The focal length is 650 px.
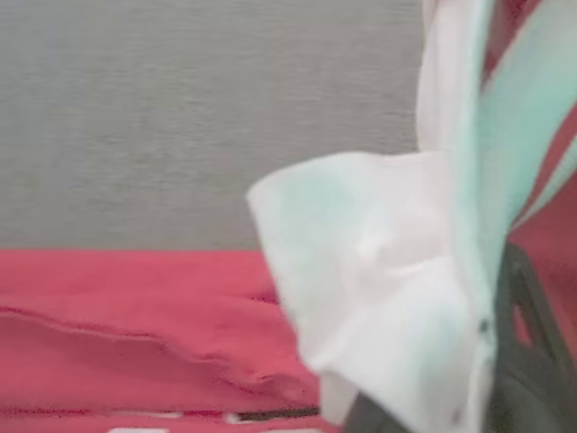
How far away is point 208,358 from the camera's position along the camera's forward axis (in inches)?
8.03

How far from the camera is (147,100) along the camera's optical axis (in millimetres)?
289

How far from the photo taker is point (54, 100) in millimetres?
306

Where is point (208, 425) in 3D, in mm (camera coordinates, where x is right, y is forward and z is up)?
(-22, 204, -62)

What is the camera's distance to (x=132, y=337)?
0.213 metres

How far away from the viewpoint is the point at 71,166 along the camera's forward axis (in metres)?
0.283

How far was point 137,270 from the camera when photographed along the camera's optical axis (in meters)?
0.232

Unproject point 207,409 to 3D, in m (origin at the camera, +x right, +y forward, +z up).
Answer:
(-0.023, 0.208, -0.058)

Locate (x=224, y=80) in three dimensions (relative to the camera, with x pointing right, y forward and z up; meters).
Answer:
(-0.025, 0.282, 0.056)

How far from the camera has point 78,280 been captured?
236mm

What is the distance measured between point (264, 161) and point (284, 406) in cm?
9.4

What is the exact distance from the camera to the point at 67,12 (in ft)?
1.107

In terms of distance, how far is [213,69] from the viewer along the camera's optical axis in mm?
287
